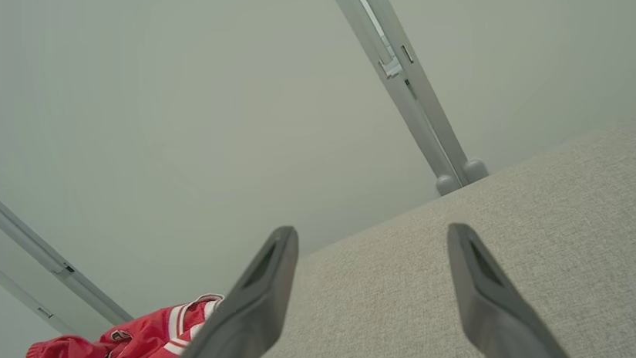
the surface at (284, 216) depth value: 817 mm.
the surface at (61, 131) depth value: 839 mm.
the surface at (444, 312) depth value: 265 mm.
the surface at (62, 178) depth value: 888 mm.
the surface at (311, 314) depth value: 369 mm.
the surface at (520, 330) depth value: 69 mm.
